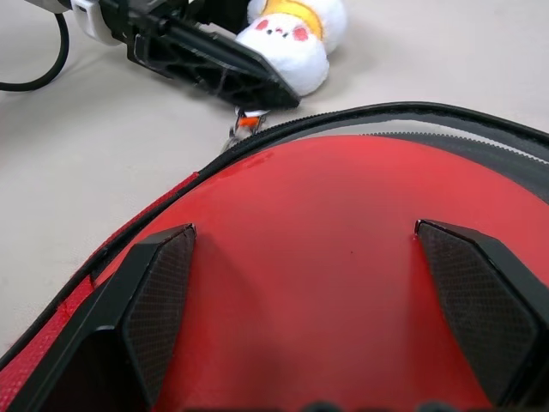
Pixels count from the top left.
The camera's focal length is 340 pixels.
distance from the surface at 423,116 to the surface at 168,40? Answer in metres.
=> 0.125
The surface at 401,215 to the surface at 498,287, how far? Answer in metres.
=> 0.044
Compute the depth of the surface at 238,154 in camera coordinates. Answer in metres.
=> 0.138
